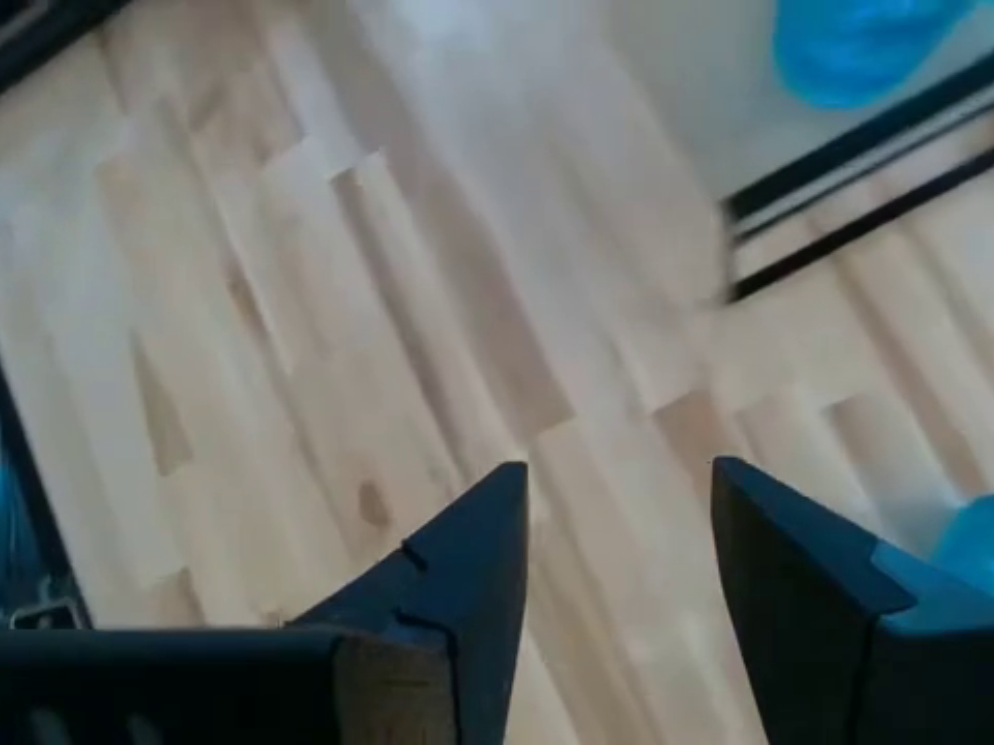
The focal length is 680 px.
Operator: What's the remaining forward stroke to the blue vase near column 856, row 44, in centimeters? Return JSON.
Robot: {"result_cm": 13.7}
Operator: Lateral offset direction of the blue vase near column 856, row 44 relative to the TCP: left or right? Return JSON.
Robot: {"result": "right"}
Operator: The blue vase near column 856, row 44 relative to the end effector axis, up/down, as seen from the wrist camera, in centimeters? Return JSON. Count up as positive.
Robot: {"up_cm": 7.9}
